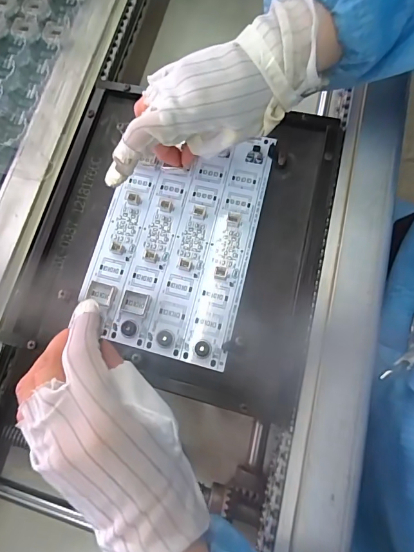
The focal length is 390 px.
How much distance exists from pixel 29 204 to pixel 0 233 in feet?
0.116

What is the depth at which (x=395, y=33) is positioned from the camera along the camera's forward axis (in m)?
0.272

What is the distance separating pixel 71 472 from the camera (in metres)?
0.205

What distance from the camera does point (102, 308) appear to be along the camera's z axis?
317mm

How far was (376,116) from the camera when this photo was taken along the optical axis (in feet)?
1.195

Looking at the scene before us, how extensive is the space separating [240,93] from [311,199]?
121mm

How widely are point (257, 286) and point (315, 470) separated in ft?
0.441

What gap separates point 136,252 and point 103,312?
0.188 ft

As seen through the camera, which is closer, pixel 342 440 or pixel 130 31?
pixel 342 440

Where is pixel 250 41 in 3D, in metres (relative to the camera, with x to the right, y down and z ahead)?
(0.028, -0.160, 0.260)

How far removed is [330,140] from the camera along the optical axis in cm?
34.8

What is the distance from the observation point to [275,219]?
338 millimetres

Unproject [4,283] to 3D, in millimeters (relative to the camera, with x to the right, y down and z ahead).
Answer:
(-174, 6, 320)

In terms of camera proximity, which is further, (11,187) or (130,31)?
(130,31)

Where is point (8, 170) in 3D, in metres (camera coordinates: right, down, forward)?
(-0.184, -0.099, 0.340)

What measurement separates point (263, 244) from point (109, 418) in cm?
18.9

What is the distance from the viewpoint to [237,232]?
13.15 inches

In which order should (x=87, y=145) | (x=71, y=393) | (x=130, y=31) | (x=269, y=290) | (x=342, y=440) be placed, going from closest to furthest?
(x=71, y=393)
(x=342, y=440)
(x=269, y=290)
(x=87, y=145)
(x=130, y=31)

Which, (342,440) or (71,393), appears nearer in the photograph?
(71,393)

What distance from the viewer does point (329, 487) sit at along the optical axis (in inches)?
11.03

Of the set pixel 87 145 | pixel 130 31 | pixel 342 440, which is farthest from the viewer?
pixel 130 31

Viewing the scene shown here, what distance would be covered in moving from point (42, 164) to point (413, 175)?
3.802ft

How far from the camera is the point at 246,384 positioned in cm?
30.5
